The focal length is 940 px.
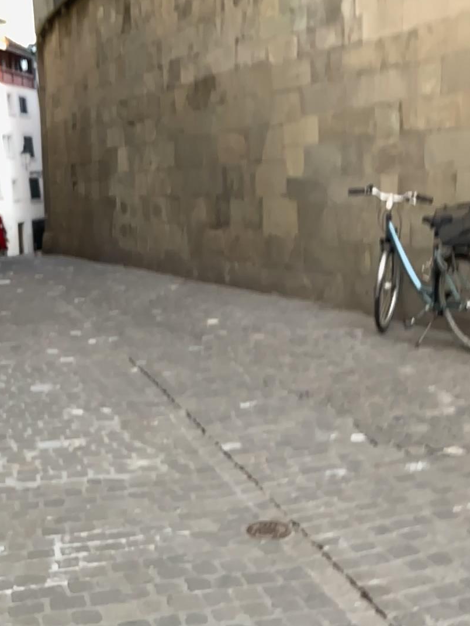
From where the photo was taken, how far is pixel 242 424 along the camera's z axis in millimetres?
4986

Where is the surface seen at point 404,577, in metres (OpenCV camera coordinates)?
(0.57, 0.88, 3.17)

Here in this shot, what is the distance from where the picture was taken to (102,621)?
2871mm

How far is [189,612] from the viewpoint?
2.94 meters

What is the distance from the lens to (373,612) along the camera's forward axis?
294 cm

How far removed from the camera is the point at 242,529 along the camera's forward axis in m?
3.67

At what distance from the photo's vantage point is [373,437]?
181 inches

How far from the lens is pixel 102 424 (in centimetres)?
501

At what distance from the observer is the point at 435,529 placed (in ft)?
11.7

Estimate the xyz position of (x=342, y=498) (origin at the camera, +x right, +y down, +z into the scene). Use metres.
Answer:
(0.46, 0.78, 3.98)

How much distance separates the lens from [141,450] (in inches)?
183
